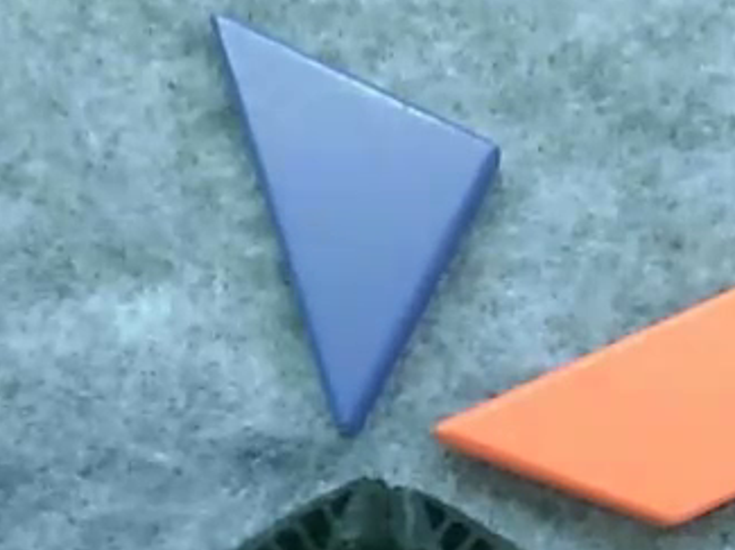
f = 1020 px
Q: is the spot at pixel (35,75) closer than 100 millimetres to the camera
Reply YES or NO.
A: NO
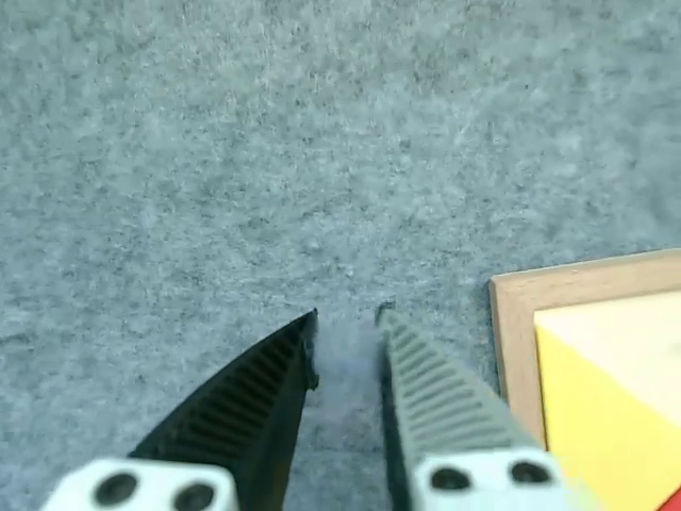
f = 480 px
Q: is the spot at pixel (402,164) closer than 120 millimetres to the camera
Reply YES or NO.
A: NO
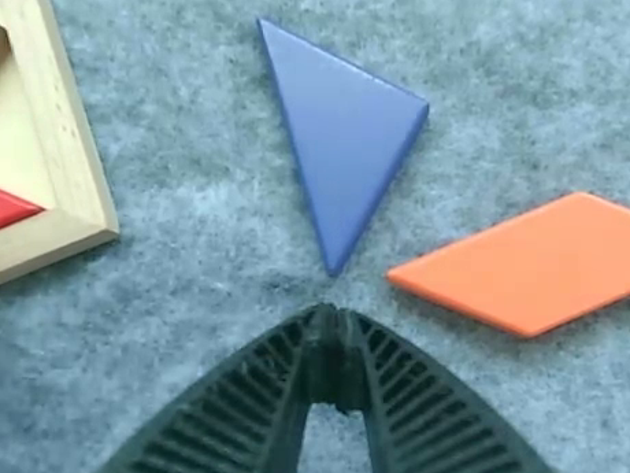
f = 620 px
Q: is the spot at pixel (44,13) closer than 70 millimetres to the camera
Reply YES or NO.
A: NO
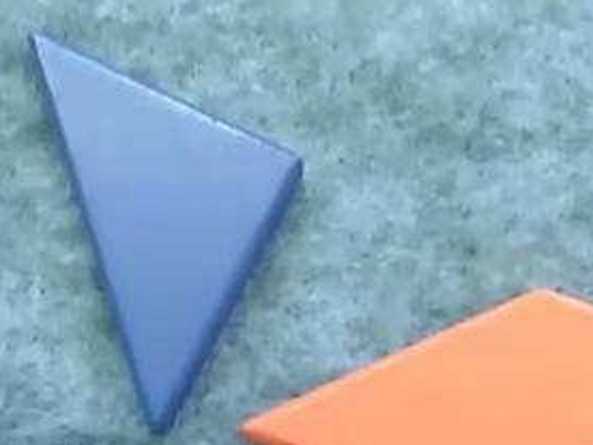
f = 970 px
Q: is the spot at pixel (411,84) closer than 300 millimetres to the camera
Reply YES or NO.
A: YES
